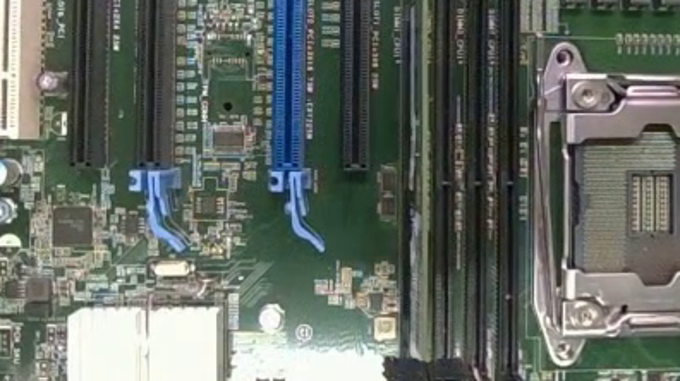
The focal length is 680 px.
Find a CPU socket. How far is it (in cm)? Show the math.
Position in the image: (656, 242)
Opposite edges: (655, 77), (658, 336)
Size in the image = sqrt((658 - 655)**2 + (336 - 77)**2) = 259 px
True size ~ 8.3 cm
Depth = focal length * true size / size in the image = 680 * 8.3 / 259 = 21.8 cm
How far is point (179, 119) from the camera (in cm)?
21.2
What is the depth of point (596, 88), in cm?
21.4
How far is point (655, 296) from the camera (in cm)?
21.5
